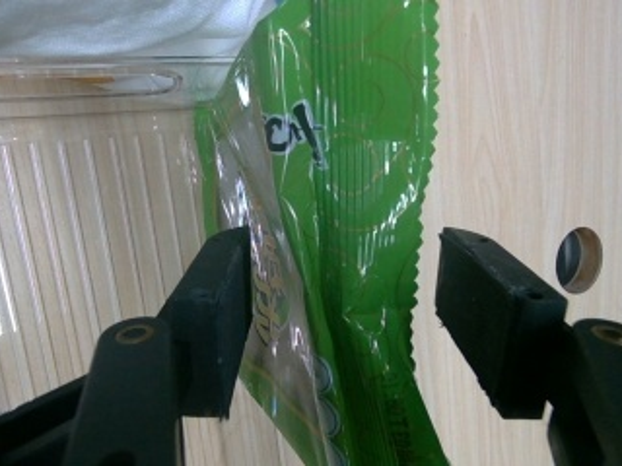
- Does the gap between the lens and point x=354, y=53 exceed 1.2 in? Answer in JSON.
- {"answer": true}
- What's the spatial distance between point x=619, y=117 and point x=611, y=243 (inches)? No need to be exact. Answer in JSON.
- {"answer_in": 4}
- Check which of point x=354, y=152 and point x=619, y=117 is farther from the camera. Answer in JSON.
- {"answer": "point x=619, y=117"}
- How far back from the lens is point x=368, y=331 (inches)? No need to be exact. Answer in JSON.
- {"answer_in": 3}
